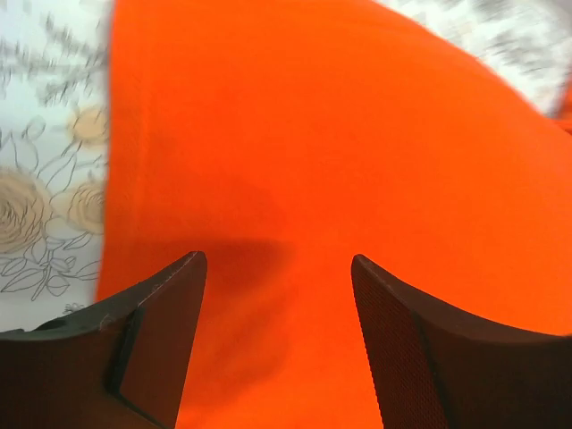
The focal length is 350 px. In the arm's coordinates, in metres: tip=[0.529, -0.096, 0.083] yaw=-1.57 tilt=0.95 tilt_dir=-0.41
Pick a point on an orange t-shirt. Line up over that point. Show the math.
Orange t-shirt: at (292, 138)
Going straight down, the gripper lands at: (234, 248)
Error right in the picture ≈ 0.037 m
Error up in the picture ≈ 0.063 m
Picture right, in the arm's axes = (cos(yaw), sin(yaw)) = (cos(-1.57), sin(-1.57)) = (0.001, -1.000)
Picture up, in the arm's axes = (-sin(yaw), cos(yaw)) = (1.000, 0.001)
Move = error right × picture right + error up × picture up = 0.037 × (0.001, -1.000) + 0.063 × (1.000, 0.001) = (0.063, -0.037) m
Target = tip + move = (0.529, -0.096) + (0.063, -0.037) = (0.592, -0.133) m
Distance to move = √(0.063² + (-0.037)²) = 0.073 m
Lined up before moving (within 0.02 m)? 0.073 ≥ 0.02, so no
